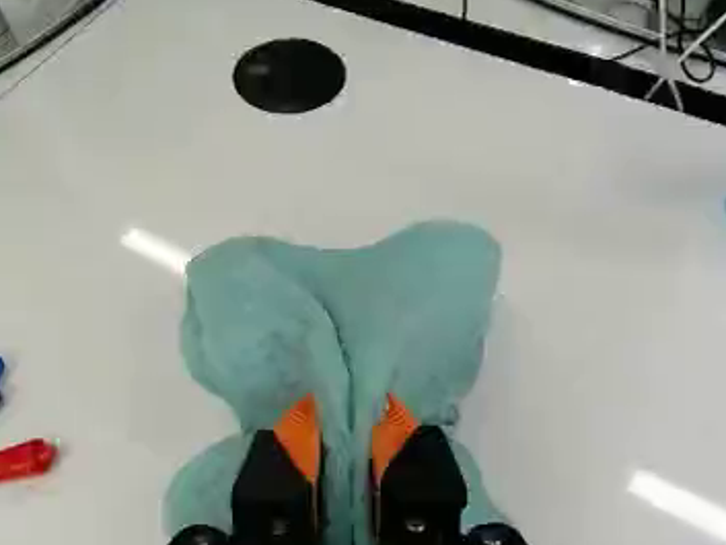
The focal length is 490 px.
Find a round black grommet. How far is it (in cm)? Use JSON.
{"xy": [288, 77], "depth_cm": 38.8}
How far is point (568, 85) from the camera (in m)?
0.386
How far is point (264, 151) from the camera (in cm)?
35.5
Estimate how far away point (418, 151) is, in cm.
35.5
